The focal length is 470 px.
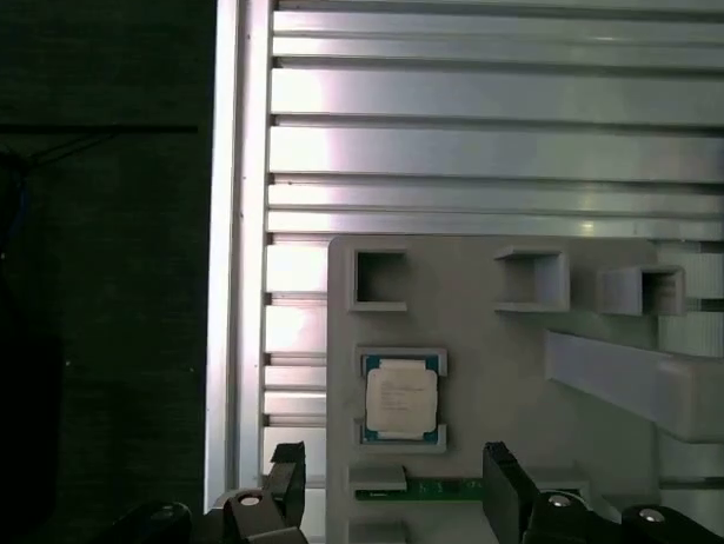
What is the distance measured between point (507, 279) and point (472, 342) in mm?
47

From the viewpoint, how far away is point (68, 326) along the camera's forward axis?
3.723 feet

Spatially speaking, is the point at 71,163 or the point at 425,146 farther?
the point at 71,163

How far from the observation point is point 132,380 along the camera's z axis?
113.0cm

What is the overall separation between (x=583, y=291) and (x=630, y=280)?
0.04 meters

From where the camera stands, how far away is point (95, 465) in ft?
3.67

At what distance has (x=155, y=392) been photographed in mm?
1129

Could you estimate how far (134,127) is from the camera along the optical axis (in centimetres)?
108.9

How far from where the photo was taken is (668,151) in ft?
1.03

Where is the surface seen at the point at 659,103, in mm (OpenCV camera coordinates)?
(204, -116, 317)

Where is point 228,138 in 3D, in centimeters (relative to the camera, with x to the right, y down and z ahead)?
(-8.8, -8.9, 31.2)

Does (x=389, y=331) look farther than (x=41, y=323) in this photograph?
No

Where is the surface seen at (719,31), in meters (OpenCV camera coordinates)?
(0.247, -0.166, 0.319)

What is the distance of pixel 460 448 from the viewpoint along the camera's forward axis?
0.983ft

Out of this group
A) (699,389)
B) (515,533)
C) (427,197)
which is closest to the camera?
(515,533)

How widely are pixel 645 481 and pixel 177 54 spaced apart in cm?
127.9

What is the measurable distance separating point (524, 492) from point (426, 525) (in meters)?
0.21

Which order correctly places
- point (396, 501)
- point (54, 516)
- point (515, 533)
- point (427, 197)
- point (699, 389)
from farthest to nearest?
point (54, 516), point (427, 197), point (396, 501), point (699, 389), point (515, 533)

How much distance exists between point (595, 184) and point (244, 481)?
307 millimetres

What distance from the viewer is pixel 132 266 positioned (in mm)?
1144

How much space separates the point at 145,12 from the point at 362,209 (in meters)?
1.19

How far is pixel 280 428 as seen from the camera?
12.04 inches
